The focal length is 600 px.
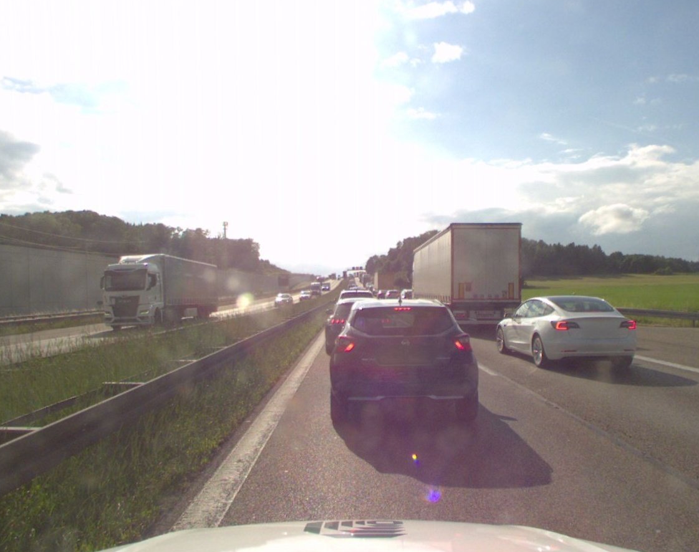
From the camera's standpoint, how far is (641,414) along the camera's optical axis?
7313mm

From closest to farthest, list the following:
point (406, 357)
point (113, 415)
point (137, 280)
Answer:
point (113, 415) → point (406, 357) → point (137, 280)

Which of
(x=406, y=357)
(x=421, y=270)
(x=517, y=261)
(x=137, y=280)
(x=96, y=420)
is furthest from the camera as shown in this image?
(x=137, y=280)

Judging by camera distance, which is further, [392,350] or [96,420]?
[392,350]

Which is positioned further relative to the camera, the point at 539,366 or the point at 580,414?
the point at 539,366

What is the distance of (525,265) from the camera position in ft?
71.8

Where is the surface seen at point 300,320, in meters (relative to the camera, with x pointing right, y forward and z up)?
(-1.87, 22.39, -1.63)

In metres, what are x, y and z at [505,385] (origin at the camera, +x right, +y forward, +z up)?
(2.48, 9.66, -1.75)

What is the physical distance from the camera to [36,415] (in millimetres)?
4589

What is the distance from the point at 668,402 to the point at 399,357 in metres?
4.03

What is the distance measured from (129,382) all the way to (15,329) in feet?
103

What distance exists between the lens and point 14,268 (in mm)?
44276

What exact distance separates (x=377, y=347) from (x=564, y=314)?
6.21m

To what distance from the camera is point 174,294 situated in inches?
1409

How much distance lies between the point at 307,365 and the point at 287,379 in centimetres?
208

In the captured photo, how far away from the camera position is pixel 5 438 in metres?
3.77

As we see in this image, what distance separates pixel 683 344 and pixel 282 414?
13.4 metres

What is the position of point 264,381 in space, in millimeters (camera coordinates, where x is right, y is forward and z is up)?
(-1396, 9827, -1709)

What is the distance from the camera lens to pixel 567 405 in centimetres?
798

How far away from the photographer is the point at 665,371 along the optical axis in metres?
11.3

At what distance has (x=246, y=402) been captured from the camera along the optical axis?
26.2ft

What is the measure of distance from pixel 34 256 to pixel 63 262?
15.0 feet

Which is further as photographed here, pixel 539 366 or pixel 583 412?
pixel 539 366
